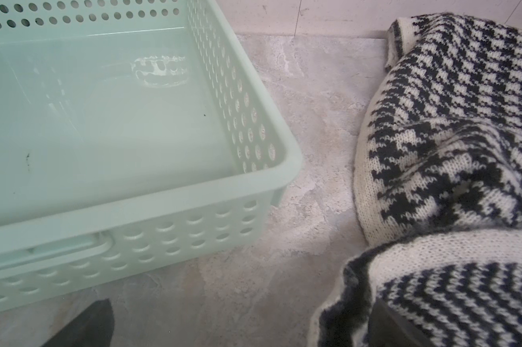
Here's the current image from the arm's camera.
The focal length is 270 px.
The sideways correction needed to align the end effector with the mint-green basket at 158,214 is 3.6 cm to the left.
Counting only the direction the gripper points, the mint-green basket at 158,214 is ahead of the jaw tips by 3.0 cm.
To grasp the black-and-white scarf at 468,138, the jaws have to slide right.
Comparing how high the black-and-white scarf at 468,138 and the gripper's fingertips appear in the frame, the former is higher.
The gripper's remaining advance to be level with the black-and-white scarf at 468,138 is 9.7 cm.
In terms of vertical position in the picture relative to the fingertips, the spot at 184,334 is further down.
